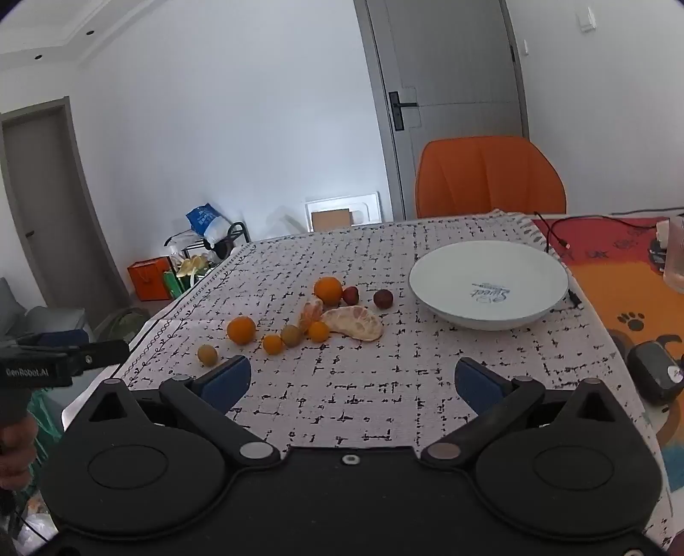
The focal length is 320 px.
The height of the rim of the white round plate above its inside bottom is 0.033 metres.
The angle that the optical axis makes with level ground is 27 degrees.
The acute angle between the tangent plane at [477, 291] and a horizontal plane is 1 degree.
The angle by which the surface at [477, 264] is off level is 31 degrees.
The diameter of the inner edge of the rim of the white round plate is 0.192 metres.
